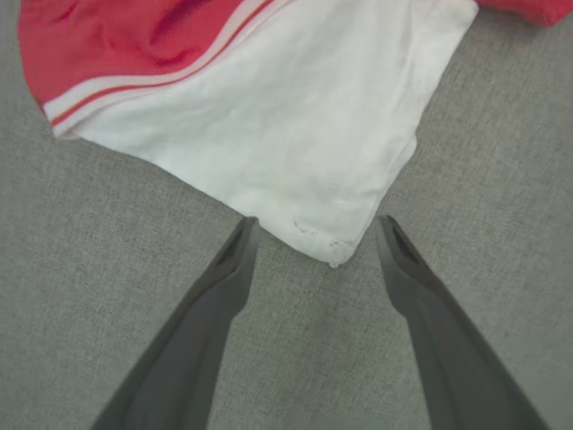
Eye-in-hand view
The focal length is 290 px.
1. What is the true 3D distance from the point at (x=5, y=36) to the point at (x=416, y=267) (cm)? Number only.
21.2
2. So is the point at (x=76, y=76) further from the camera than 20 centimetres, would you say? Return a boolean.
False
3. distance camera the point at (x=5, y=36)
(Unit: cm) Number only.
14.1
4. How far into the scene is the point at (x=81, y=276), counting from the camera (cm)? Number only.
15.7
5. How far back from the lens is the point at (x=436, y=140) (cm)? Number only.
14.3
6. is the point at (x=82, y=313) closer than 7 centimetres to the camera
Return a boolean.
False
7. does the point at (x=405, y=189) sit further than 30 centimetres away from the lens
Return a boolean.
False
